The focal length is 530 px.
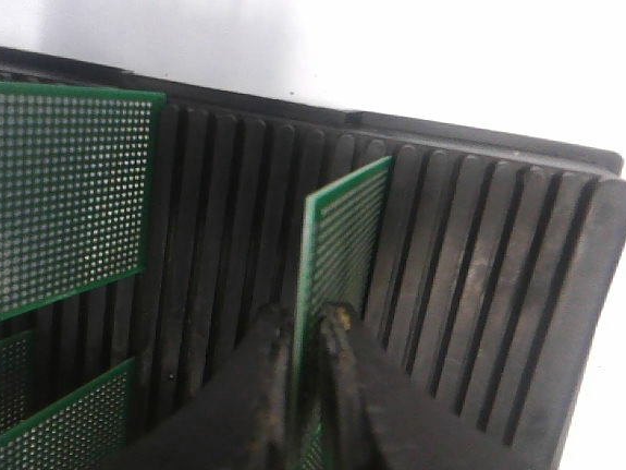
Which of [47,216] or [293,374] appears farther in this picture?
[47,216]

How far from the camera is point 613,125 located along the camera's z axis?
18.6 cm

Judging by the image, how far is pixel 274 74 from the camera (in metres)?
0.195

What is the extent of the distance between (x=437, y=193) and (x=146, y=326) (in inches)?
4.26

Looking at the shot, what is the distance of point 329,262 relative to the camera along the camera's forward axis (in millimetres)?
114

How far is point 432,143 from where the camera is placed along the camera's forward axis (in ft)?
0.539

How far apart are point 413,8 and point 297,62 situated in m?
0.044

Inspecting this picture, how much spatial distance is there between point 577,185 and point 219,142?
0.108 meters

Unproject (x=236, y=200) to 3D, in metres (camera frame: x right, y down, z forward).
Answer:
(-0.025, -0.011, 0.171)

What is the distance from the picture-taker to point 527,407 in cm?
17.7

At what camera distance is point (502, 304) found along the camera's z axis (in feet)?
0.553

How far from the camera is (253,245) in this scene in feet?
0.577

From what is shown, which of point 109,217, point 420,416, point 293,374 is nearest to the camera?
point 420,416

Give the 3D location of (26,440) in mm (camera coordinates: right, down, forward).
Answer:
(-80, 57, 151)

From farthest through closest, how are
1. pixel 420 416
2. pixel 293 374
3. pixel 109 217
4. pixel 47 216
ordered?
1. pixel 109 217
2. pixel 47 216
3. pixel 293 374
4. pixel 420 416

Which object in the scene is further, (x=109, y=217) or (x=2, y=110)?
(x=109, y=217)

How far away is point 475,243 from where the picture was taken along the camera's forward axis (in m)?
0.165

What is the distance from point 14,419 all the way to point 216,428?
6.33 inches

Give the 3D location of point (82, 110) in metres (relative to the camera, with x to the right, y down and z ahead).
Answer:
(-0.061, -0.033, 0.139)

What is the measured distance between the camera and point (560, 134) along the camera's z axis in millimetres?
189

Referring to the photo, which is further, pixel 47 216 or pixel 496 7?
pixel 496 7

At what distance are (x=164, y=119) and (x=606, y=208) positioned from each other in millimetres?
135
